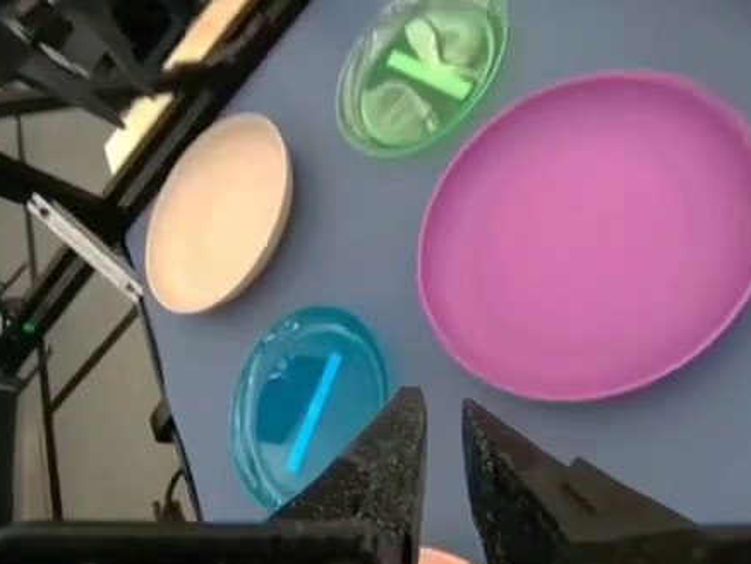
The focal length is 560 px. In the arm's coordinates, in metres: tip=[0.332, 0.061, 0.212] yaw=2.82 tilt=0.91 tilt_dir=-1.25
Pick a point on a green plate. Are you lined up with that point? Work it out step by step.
Green plate: pixel (420, 67)
Going straight down, the gripper lands at: (668, 461)
Offset right in the picture ≈ -0.138 m
Offset up in the picture ≈ 0.312 m
Picture right, in the arm's axes = (cos(yaw), sin(yaw)) = (cos(2.82), sin(2.82)) = (-0.949, 0.316)
Picture up, in the arm's axes = (-sin(yaw), cos(yaw)) = (-0.316, -0.949)
Move = offset right × picture right + offset up × picture up = -0.138 × (-0.949, 0.316) + 0.312 × (-0.316, -0.949) = (0.032, -0.340) m
New position = tip + move = (0.332, 0.061) + (0.032, -0.340) = (0.364, -0.279) m
Distance to move = √(0.032² + (-0.340)²) = 0.342 m
Lined up (within 0.02 m)? 0.342 ≥ 0.02, so no
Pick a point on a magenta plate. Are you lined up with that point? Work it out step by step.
Magenta plate: pixel (595, 237)
Going straight down, the gripper lands at: (668, 461)
Offset right in the picture ≈ -0.020 m
Offset up in the picture ≈ 0.125 m
Picture right, in the arm's axes = (cos(yaw), sin(yaw)) = (cos(2.82), sin(2.82)) = (-0.949, 0.316)
Picture up, in the arm's axes = (-sin(yaw), cos(yaw)) = (-0.316, -0.949)
Move = offset right × picture right + offset up × picture up = -0.020 × (-0.949, 0.316) + 0.125 × (-0.316, -0.949) = (-0.021, -0.125) m
New position = tip + move = (0.332, 0.061) + (-0.021, -0.125) = (0.311, -0.064) m
Distance to move = √((-0.021)² + (-0.125)²) = 0.127 m
Lined up (within 0.02 m)? 0.127 ≥ 0.02, so no
